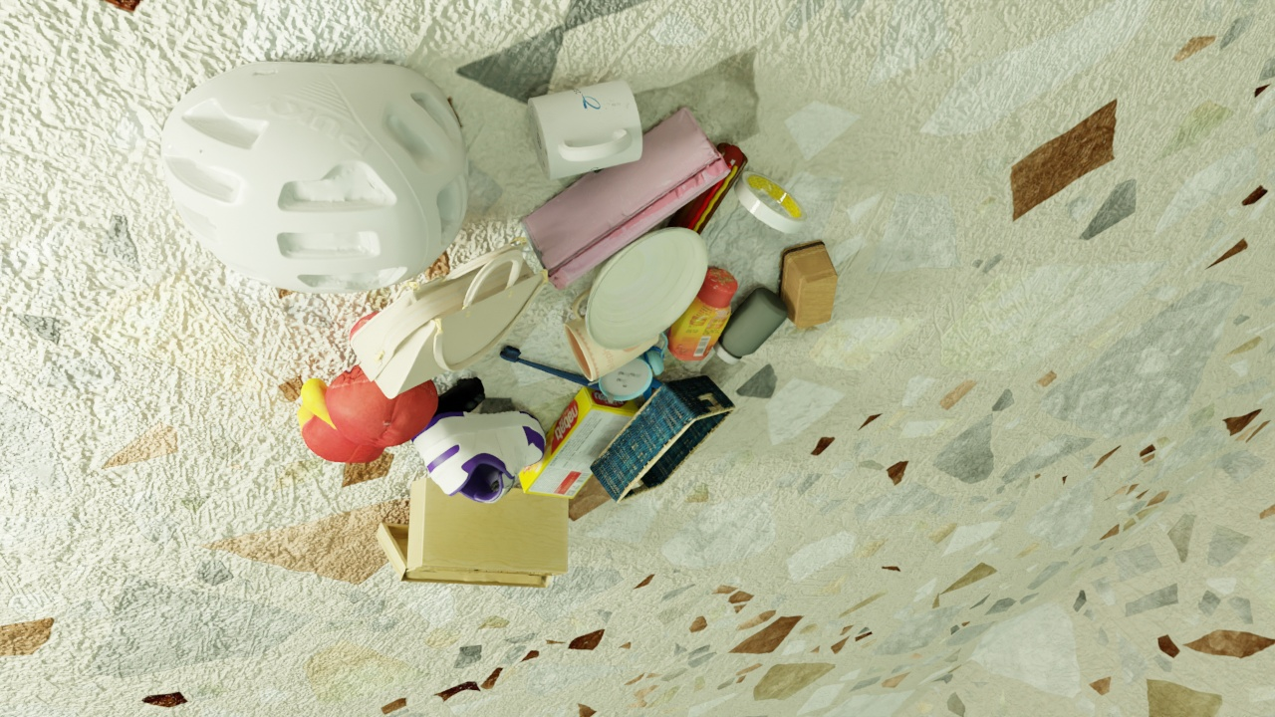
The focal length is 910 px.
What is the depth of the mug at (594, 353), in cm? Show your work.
Opposite edges: (575, 299), (657, 344)
Actual size ≈ 11.9 cm
Size in pixels = √((657 − 575)² + (344 − 299)²) = 94 px
Depth = focal length × actual size ÷ size in pixels = 910 × 11.9 ÷ 94 = 115.2 cm
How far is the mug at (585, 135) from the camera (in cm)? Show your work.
Opposite edges: (534, 141), (640, 118)
Actual size ≈ 10.9 cm
Size in pixels = √((640 − 534)² + (141 − 118)²) = 108 px
Depth = focal length × actual size ÷ size in pixels = 910 × 10.9 ÷ 108 = 91.8 cm
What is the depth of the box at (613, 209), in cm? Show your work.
Opposite edges: (538, 258), (710, 140)
Actual size ≈ 23.0 cm
Size in pixels = √((710 − 538)² + (258 − 140)²) = 209 px
Depth = focal length × actual size ÷ size in pixels = 910 × 23.0 ÷ 209 = 100.1 cm
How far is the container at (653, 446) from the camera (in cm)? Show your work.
Opposite edges: (713, 381), (606, 492)
Actual size ≈ 22.4 cm
Size in pixels = √((713 − 606)² + (492 − 381)²) = 154 px
Depth = focal length × actual size ÷ size in pixels = 910 × 22.4 ÷ 154 = 132.4 cm
